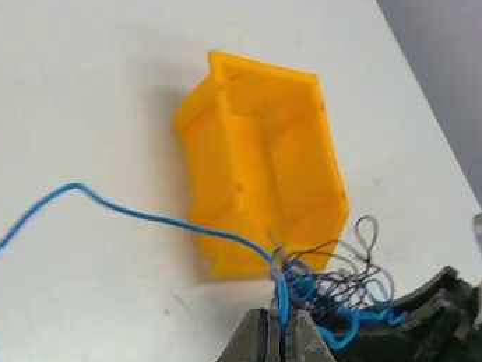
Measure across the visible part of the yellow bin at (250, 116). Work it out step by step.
True size ≈ 13.0 cm
Opposite edges: (186, 161), (329, 139)
Size in the image = √((329 − 186)² + (161 − 139)²) = 145 px
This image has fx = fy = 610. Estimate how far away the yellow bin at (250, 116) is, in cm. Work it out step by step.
Distance from the camera = focal length × true size ÷ size in the image = 610 × 13.0 ÷ 145 = 54.7 cm
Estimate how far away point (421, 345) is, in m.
0.411
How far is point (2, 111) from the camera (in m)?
0.447
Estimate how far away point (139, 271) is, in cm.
47.5
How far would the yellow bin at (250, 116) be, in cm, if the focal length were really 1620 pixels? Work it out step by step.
Distance from the camera = focal length × true size ÷ size in the image = 1620 × 13.0 ÷ 145 = 145.2 cm
